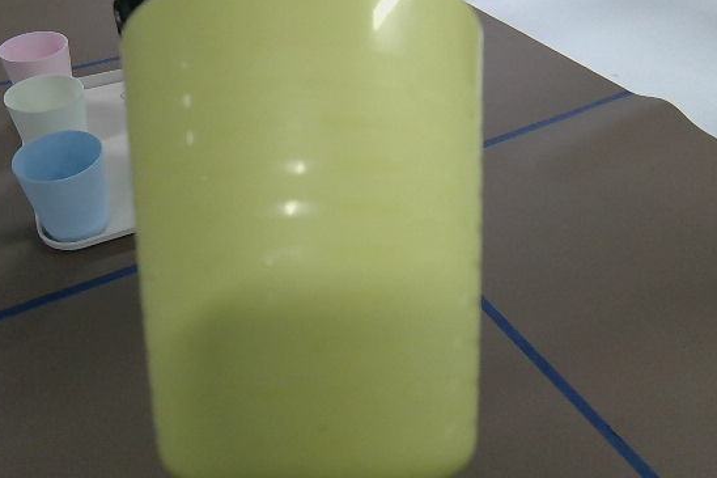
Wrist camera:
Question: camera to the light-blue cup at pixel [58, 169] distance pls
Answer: Depth: 57.2cm.

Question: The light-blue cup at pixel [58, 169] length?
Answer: It's about 10.1cm long.

